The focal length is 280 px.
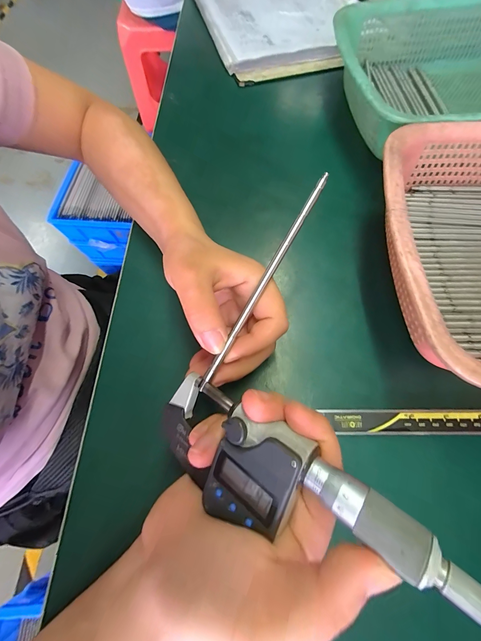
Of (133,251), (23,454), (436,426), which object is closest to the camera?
(436,426)

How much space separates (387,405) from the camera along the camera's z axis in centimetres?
21.4

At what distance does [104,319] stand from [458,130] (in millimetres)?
424

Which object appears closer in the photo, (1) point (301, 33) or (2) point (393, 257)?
(2) point (393, 257)

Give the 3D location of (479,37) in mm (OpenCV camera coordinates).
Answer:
(311, -369, 291)

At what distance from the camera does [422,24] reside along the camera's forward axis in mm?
283

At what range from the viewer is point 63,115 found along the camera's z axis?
242 mm

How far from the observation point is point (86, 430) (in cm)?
23.0

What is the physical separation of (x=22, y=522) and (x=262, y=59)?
62.9 centimetres

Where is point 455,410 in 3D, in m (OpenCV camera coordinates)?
(0.161, 0.063, 0.207)

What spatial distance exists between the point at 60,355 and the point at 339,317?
271 mm

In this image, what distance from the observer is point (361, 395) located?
219mm

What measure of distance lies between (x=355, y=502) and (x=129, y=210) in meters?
0.261

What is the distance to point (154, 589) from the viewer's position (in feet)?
0.448

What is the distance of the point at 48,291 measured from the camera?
0.305m

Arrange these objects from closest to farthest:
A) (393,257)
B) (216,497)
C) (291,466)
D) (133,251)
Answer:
(291,466) < (216,497) < (393,257) < (133,251)

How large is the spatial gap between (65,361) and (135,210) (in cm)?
16.7

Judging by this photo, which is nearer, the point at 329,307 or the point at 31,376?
the point at 329,307

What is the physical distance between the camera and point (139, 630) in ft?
0.447

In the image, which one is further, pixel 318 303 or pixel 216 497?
pixel 318 303

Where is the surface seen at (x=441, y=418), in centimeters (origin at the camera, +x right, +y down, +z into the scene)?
(14.9, 6.8, 20.7)

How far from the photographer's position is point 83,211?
0.817 m

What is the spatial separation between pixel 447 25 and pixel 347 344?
16.97 inches
